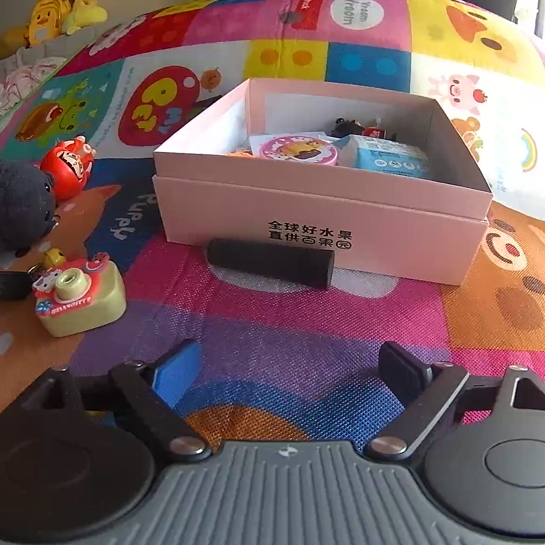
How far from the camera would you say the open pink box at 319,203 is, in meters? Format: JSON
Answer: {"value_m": 0.181}
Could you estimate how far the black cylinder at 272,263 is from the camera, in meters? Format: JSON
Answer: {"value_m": 0.192}
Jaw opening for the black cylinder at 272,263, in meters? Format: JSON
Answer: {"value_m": 0.021}
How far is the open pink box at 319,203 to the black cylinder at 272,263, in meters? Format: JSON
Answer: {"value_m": 0.042}
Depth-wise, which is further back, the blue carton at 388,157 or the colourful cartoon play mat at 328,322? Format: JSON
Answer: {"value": "blue carton"}
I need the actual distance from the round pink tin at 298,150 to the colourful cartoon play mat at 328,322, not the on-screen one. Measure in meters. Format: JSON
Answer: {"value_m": 0.125}
